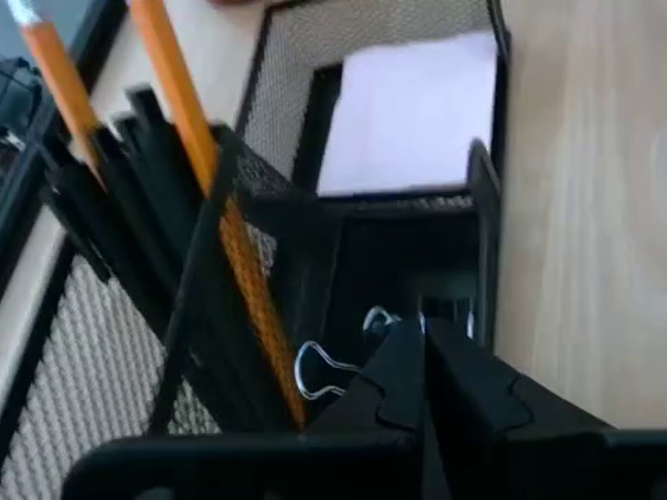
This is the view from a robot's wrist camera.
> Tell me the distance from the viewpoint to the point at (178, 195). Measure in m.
0.120 m.
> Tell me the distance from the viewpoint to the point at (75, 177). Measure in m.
0.123 m.
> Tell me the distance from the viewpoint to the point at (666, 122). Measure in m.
0.158 m.
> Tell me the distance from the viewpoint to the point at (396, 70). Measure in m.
0.211 m.
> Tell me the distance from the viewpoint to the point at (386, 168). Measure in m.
0.195 m.
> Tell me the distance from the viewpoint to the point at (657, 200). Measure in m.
0.150 m.
